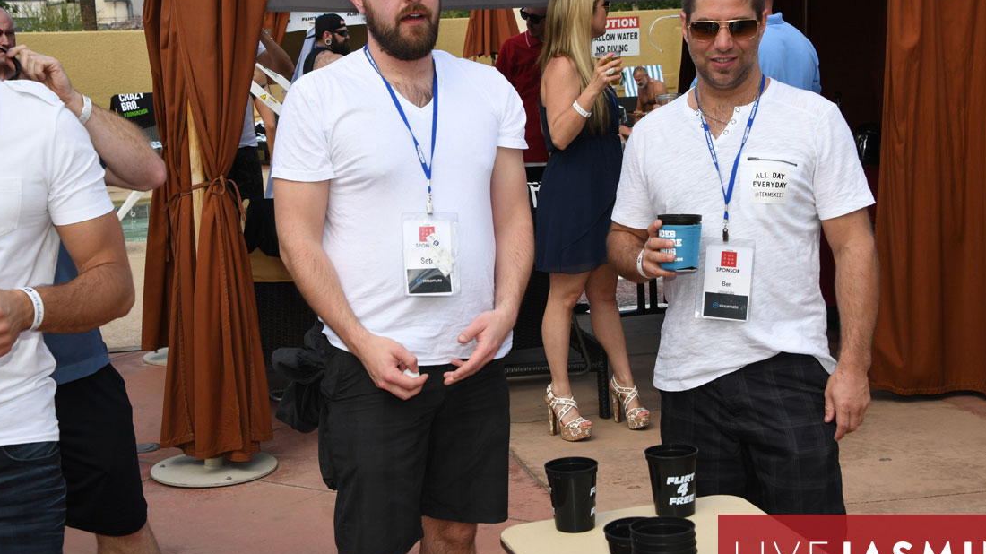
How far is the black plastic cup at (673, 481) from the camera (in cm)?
233.2
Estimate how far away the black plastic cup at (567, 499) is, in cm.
232.4
